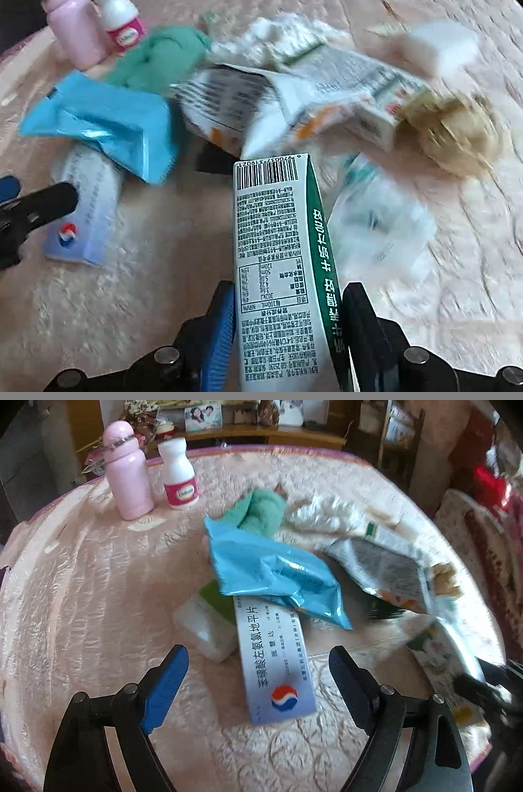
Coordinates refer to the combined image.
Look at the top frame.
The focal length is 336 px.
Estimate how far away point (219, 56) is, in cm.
28.0
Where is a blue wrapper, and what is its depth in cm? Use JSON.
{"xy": [108, 132], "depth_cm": 20.6}
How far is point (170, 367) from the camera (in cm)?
7.0
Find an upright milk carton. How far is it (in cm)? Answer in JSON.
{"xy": [286, 300], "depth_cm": 9.3}
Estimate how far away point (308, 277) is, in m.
0.096
